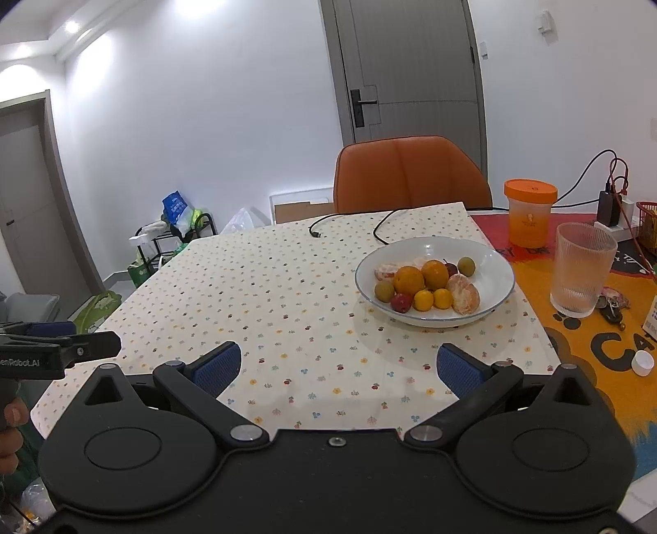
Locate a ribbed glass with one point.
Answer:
(582,268)

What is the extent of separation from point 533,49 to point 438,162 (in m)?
0.754

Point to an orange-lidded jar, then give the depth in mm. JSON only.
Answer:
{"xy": [530, 213], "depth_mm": 440}

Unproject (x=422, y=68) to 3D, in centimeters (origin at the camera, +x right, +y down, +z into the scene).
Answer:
(50.2, -119.2, 146.6)

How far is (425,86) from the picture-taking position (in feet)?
4.995

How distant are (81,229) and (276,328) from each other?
9.387 feet

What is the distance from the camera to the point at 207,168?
1.894 metres

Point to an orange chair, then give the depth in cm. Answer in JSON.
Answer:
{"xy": [411, 174], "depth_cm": 84.7}

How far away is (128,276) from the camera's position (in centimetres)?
241.2

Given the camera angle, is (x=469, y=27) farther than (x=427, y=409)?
Yes

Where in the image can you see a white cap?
[643, 364]

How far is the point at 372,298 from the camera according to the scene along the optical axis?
0.367 m

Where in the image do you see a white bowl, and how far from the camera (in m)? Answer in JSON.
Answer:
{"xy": [493, 262], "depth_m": 0.386}

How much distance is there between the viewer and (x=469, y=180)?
808 millimetres

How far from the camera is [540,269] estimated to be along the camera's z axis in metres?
0.409

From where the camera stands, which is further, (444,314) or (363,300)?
(363,300)

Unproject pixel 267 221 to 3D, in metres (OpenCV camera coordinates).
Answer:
(-0.469, -0.332, 1.998)

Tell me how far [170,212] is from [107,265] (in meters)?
1.286

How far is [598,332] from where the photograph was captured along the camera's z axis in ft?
0.877

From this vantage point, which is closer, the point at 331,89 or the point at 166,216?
the point at 331,89

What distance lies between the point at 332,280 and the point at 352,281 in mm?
30

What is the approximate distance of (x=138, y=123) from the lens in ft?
5.695
